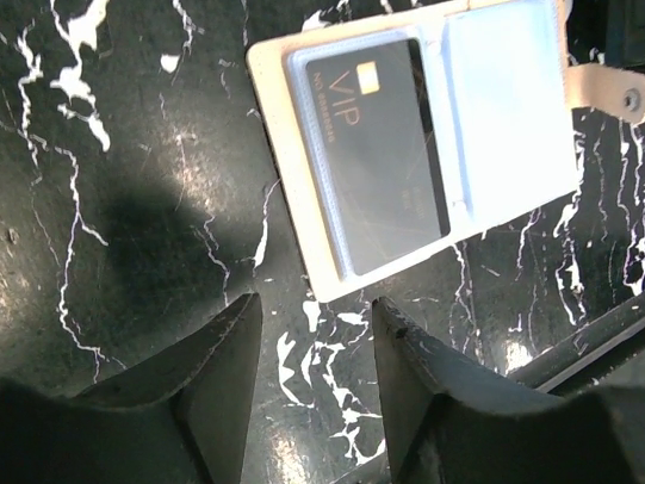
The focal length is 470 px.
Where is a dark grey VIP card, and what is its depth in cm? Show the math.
Position in the image: (368, 92)
Edge pixels: (361, 50), (400, 257)
Size in pixels = sqrt((400 - 361)^2 + (257 - 50)^2) = 211 px
Physical size: about 8.5 cm
Distance from the camera = focal length * physical size / size in pixels = 470 * 8.5 / 211 = 18.9 cm
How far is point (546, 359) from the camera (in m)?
0.28
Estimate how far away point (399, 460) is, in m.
0.10
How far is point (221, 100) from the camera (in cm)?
16.5
